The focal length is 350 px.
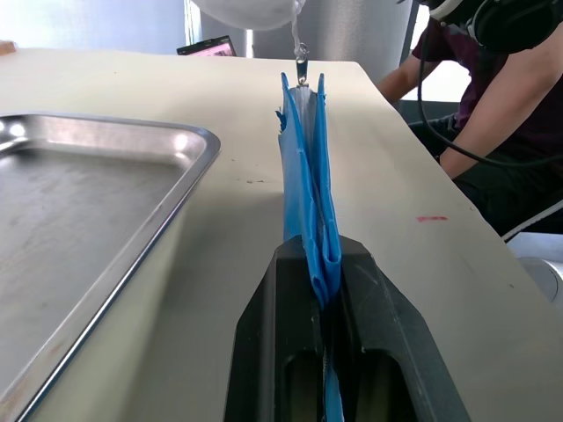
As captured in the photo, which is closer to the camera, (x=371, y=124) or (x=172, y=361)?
(x=172, y=361)

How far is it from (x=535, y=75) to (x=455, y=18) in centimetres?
51.3

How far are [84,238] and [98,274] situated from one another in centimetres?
3.7

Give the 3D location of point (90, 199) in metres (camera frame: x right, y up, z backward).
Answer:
(-0.131, 0.008, -0.235)

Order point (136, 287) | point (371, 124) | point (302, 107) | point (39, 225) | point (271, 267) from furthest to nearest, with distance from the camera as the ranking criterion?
point (371, 124) → point (39, 225) → point (136, 287) → point (302, 107) → point (271, 267)

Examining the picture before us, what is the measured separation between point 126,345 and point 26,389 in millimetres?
39

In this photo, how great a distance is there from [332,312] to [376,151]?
26.5cm

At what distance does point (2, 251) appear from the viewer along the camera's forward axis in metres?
0.190

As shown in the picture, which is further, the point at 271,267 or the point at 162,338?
the point at 162,338

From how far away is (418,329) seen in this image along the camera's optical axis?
0.062 m

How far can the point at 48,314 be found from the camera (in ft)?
0.507

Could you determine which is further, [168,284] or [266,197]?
[266,197]

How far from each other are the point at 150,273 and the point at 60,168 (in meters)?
0.159

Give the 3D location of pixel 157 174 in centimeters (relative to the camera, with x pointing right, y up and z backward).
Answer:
(-9.5, 2.7, -26.1)

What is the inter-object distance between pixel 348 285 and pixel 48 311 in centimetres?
15.3

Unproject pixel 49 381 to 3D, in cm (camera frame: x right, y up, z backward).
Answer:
(-7.3, -5.3, -10.6)

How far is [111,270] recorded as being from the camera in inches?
5.73

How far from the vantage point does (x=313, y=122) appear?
0.121 metres

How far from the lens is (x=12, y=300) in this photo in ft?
0.529

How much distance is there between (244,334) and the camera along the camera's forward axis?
6.2 cm

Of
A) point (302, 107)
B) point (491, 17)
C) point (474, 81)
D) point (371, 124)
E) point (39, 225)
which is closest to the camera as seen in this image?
point (302, 107)

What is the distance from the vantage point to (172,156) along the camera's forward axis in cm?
27.7

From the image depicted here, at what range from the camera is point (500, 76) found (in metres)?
0.715
